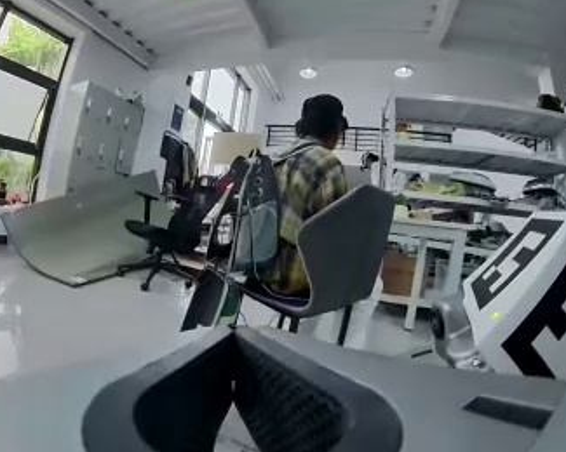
estimated depth of the point at (352, 261) ... 0.86 m
depth to the point at (314, 113) ... 1.01 m
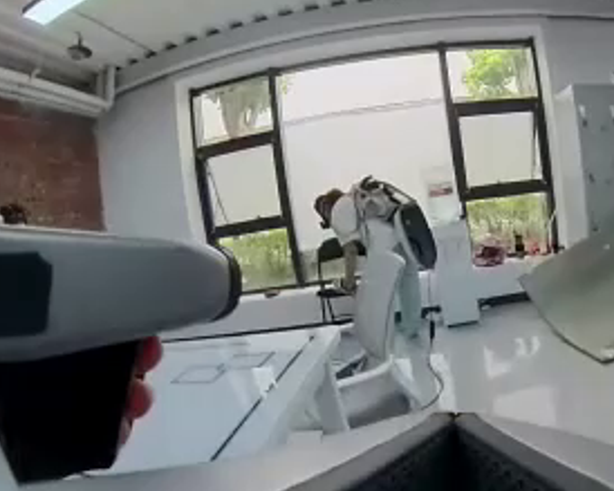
estimated depth of the point at (521, 198) ... 2.84 m
depth to the point at (323, 288) ... 3.16 m
